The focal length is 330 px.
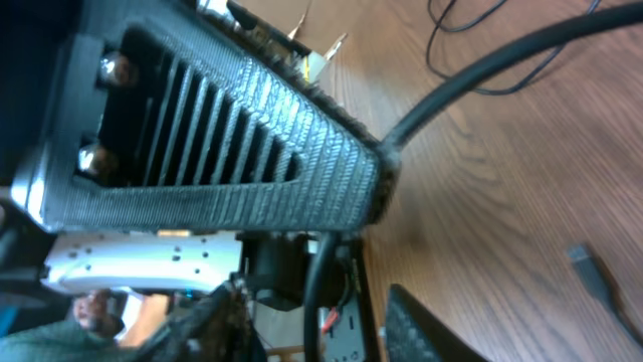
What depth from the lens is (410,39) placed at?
0.525m

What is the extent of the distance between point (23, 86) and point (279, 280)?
0.299m

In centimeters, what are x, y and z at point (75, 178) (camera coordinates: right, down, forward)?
(-5.5, 0.0, 7.3)

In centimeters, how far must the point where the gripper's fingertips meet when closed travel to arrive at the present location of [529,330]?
24.8

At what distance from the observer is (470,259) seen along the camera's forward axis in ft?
1.037

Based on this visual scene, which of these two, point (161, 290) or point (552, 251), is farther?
point (161, 290)

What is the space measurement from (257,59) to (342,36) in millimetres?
768

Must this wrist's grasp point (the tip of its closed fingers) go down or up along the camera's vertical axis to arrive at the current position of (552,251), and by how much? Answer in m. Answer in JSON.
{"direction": "down", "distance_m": 0.024}

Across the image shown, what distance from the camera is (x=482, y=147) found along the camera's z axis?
34.7cm

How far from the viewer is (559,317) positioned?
0.243 meters

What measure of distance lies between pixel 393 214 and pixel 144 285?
30.5 cm

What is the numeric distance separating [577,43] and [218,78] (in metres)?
0.368

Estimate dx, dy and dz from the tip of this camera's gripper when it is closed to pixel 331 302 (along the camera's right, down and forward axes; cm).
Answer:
(1.6, 12.2, 32.1)

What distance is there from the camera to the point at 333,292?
1.338 feet

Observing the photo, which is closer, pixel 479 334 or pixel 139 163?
pixel 139 163

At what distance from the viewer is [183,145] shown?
0.071m

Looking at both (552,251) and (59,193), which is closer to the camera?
(59,193)

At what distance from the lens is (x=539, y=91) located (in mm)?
315

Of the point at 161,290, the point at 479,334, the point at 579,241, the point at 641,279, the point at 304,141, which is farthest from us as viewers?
the point at 161,290

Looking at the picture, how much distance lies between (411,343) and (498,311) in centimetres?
26.3

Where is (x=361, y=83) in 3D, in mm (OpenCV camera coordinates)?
(80, -179, 611)

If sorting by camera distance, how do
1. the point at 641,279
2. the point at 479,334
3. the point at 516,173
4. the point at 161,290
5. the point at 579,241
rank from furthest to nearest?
the point at 161,290 → the point at 516,173 → the point at 479,334 → the point at 579,241 → the point at 641,279

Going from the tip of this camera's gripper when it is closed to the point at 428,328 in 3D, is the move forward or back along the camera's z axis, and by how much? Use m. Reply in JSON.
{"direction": "back", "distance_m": 0.029}

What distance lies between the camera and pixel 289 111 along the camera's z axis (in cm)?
6.0

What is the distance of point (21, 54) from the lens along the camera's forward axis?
0.073 m

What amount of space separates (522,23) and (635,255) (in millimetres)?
263

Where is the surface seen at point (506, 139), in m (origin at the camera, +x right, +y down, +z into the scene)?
(0.190, -0.041, 0.327)
